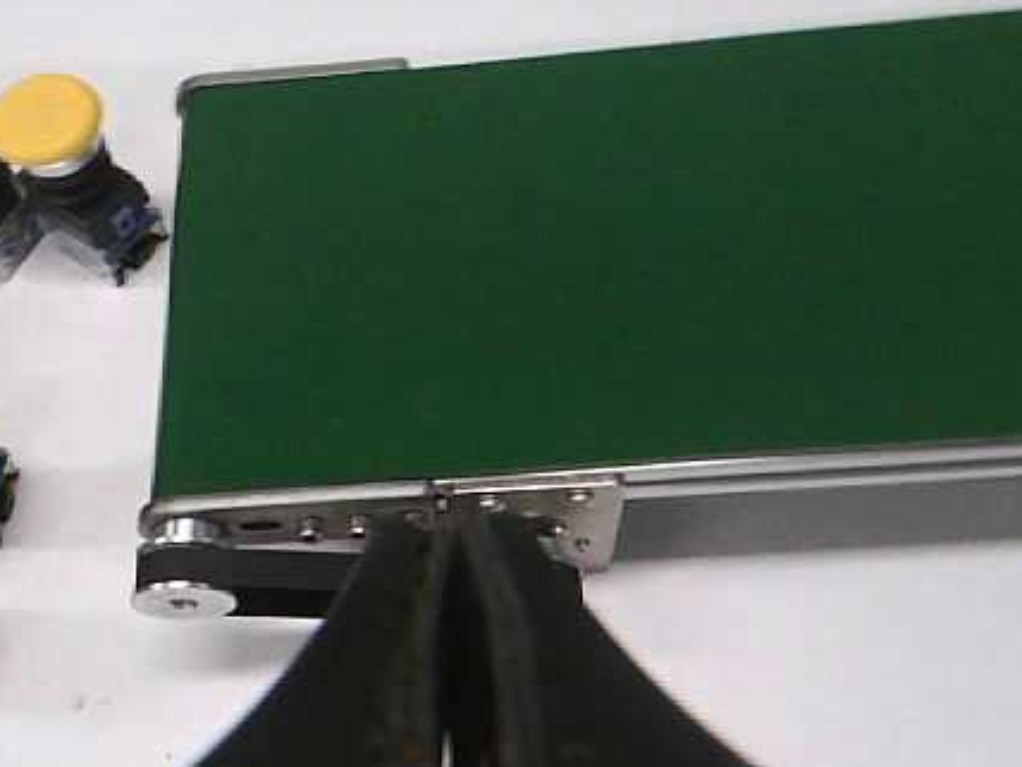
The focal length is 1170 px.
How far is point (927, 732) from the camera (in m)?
0.34
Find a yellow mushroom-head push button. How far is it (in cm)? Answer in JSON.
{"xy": [94, 206], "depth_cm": 40.6}
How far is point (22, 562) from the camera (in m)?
0.38
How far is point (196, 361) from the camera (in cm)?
33.8
